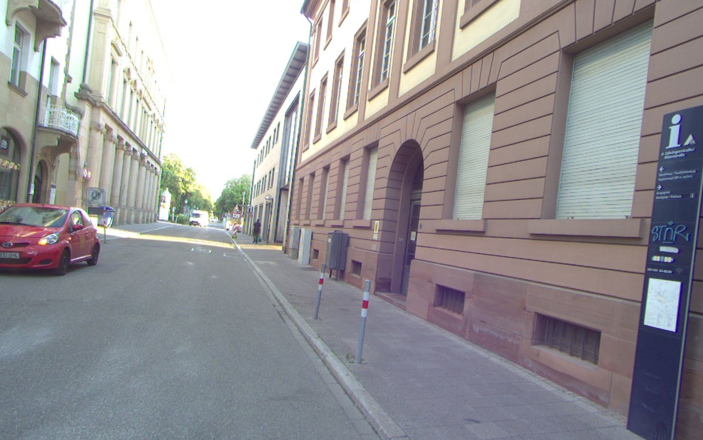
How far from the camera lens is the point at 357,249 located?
41.9 ft

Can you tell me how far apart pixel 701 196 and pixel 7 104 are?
64.2ft

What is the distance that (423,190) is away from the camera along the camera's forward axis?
35.2 ft

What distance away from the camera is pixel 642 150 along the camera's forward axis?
449 centimetres

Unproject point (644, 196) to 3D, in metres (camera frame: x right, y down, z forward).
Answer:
(2.97, -0.23, 4.39)

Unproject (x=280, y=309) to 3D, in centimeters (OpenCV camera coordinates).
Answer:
(-142, 172, 870)

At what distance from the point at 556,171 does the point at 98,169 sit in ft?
94.3

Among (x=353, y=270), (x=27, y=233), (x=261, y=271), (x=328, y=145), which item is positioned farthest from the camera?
(x=328, y=145)

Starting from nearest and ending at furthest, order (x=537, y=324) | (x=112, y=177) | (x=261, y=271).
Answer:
(x=537, y=324)
(x=261, y=271)
(x=112, y=177)

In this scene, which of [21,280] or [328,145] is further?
[328,145]

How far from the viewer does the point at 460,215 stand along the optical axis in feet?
26.8

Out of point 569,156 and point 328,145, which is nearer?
point 569,156

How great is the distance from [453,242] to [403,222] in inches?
140

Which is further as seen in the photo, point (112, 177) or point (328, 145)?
point (112, 177)

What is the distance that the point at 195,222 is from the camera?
69.5 m

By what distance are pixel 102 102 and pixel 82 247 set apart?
20183 mm

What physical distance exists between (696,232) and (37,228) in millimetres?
10856

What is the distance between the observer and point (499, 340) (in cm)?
614

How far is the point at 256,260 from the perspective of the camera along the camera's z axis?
63.4ft

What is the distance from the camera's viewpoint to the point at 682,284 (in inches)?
144

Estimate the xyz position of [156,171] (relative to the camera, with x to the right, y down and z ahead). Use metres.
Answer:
(-23.04, -5.44, 52.94)

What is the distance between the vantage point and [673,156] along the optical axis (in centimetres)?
385

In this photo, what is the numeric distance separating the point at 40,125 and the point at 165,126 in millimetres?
41420
